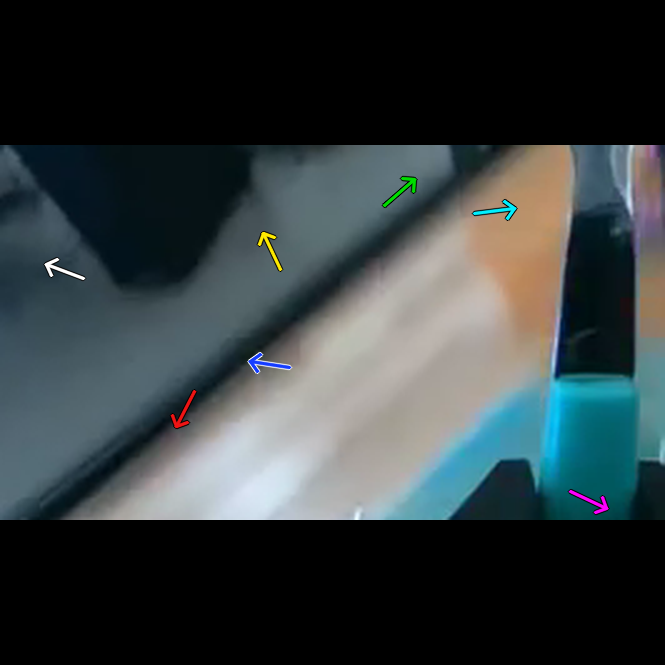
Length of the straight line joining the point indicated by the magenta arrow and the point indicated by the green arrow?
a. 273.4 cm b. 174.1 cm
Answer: a
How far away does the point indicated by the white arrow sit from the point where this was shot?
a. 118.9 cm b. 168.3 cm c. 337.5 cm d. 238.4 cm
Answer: c
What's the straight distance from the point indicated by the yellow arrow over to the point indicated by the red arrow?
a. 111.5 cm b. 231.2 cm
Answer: b
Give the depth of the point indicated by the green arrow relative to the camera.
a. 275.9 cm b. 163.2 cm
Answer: a
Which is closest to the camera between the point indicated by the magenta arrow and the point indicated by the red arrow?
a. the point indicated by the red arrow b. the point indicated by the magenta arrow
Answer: b
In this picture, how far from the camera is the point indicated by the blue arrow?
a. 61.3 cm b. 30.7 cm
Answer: a
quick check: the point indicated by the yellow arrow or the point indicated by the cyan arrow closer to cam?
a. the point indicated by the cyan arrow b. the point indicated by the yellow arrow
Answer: a
